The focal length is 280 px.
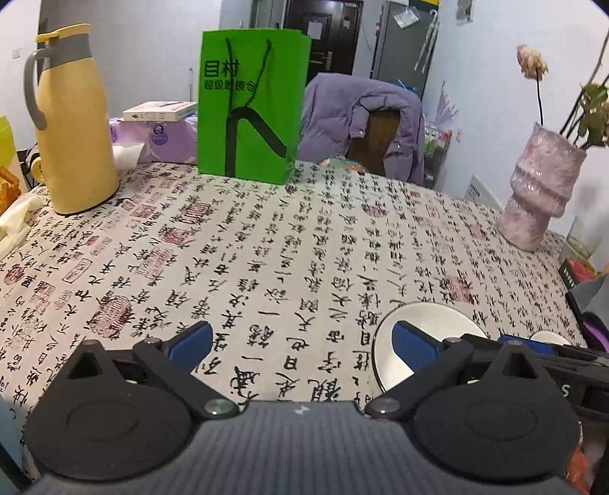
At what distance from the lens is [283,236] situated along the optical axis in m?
0.389

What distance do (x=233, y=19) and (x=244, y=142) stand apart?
284.1 cm

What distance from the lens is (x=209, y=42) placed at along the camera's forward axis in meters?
0.366

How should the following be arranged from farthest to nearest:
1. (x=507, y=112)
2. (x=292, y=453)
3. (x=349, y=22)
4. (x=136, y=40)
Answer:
1. (x=349, y=22)
2. (x=136, y=40)
3. (x=507, y=112)
4. (x=292, y=453)

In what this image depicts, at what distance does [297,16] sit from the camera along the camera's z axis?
3.455m

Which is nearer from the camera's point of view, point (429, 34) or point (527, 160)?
point (527, 160)

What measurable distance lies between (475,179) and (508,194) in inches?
12.92

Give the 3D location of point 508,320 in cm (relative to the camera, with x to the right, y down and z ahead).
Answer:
(28.0, 9.1, 30.7)

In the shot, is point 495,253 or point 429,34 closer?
point 495,253

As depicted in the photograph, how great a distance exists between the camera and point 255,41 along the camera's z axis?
0.359 m

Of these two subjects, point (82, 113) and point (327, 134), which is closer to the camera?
point (82, 113)

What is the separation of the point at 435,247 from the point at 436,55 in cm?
272.3

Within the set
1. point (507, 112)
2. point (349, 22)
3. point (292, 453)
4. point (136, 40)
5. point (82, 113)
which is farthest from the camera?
point (349, 22)

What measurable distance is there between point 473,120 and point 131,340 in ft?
6.237

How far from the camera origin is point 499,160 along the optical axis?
1099 millimetres

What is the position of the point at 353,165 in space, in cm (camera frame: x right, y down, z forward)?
(17.5, -30.2, 94.3)

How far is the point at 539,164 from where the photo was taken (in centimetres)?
36.9

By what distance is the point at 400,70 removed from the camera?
2.366 m

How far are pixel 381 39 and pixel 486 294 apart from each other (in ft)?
9.745

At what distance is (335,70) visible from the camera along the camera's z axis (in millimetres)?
3971

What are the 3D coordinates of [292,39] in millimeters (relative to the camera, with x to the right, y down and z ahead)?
(-17, -335, 355)

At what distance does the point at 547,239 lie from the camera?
1.720ft

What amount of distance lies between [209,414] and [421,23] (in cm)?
327.6
